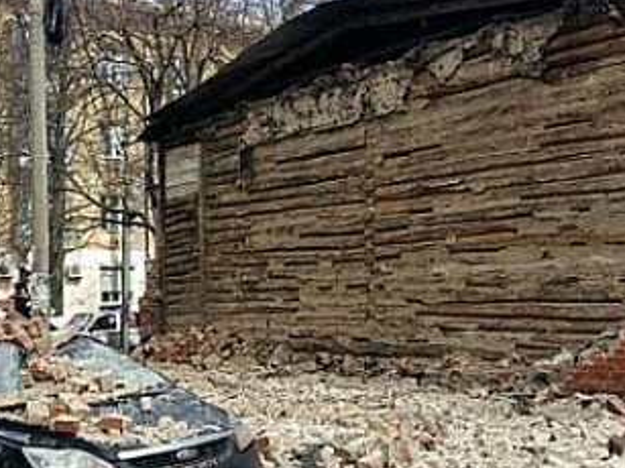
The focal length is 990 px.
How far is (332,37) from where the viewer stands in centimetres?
1239

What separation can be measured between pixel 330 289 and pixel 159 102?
13.7 meters

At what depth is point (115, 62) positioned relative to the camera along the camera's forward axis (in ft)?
80.9

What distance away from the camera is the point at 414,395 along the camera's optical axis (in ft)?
32.8

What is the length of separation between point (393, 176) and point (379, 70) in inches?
49.8

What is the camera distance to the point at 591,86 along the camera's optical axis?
9.56 metres

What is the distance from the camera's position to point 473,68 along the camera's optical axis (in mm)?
10708

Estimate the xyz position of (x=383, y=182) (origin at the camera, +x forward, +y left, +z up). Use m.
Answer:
(11.77, -0.83, 0.60)

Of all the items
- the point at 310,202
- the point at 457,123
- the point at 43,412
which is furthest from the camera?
the point at 310,202

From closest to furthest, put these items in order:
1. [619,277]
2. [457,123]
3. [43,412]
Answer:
[43,412] < [619,277] < [457,123]

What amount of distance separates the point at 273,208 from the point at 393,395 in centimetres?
414

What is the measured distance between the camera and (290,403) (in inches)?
384

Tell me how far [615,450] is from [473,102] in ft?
14.8

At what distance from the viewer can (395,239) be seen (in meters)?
11.6

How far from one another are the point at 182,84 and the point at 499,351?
16.6 m

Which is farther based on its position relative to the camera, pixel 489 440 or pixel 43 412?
pixel 489 440

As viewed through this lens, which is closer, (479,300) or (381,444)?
(381,444)

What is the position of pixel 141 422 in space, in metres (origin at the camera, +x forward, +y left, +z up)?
(6.29, 1.10, -1.21)

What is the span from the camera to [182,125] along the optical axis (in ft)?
50.4

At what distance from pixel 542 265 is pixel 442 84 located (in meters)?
2.40

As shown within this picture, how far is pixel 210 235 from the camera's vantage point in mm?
14669

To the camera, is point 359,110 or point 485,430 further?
point 359,110

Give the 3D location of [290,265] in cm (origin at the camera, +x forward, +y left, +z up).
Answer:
(1310, 30, -42)
